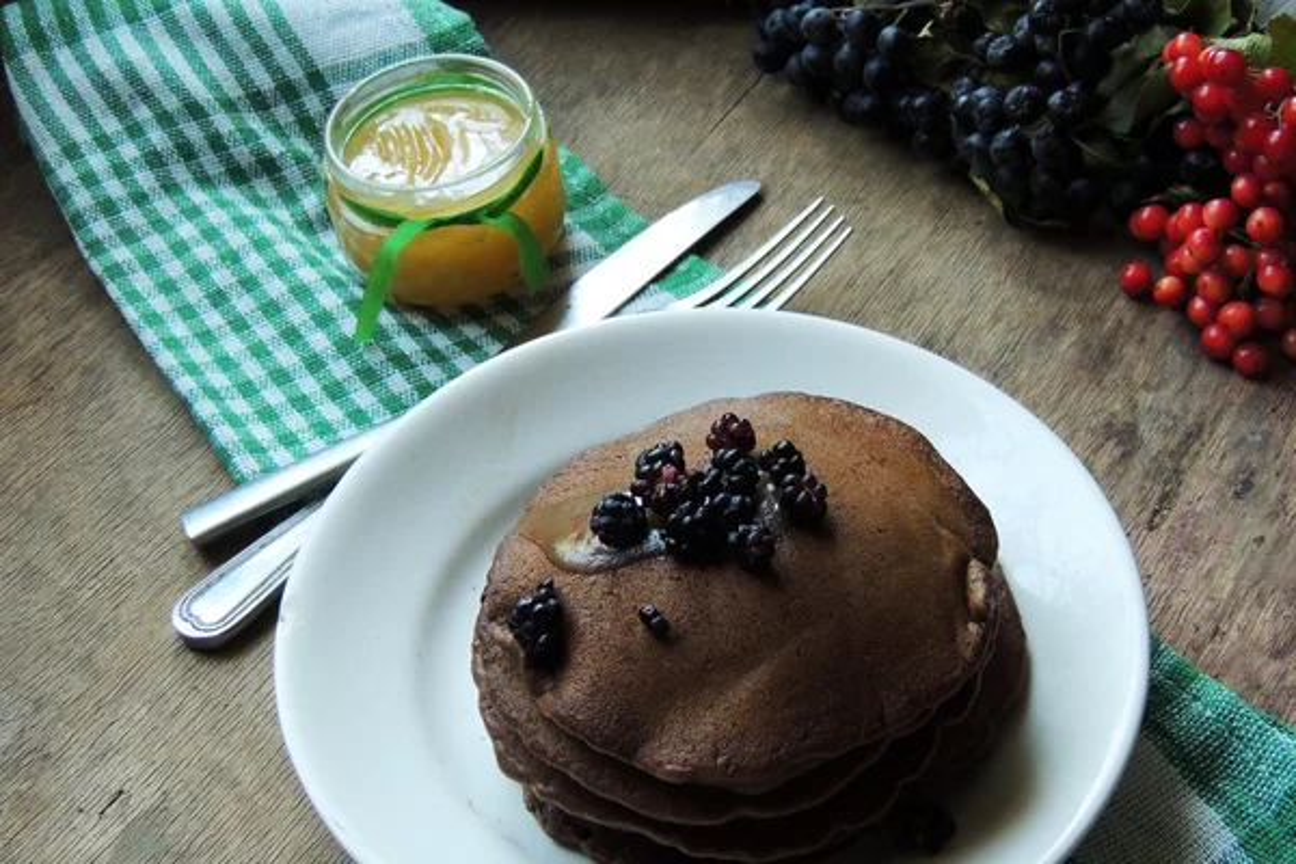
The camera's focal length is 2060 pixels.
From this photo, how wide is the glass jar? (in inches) ~2.6 inches
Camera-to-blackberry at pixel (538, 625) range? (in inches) ~17.1 inches
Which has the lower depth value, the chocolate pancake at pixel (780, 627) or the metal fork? the chocolate pancake
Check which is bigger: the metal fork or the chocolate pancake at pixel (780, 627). the metal fork
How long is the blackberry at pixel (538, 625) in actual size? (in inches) ~0.7 inches
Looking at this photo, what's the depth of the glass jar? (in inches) ~22.3 inches
